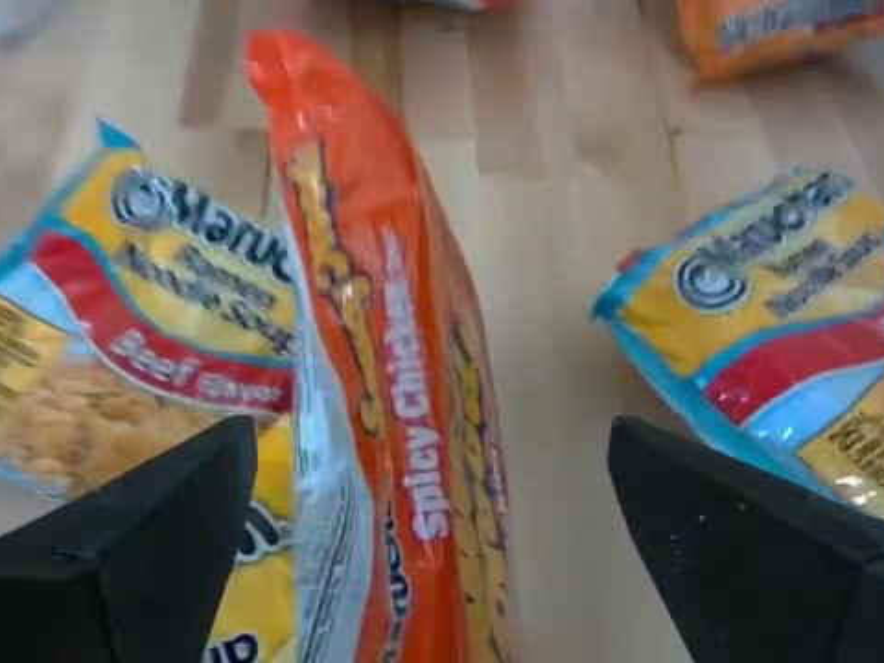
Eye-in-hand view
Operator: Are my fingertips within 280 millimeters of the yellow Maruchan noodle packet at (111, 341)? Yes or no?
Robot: Yes
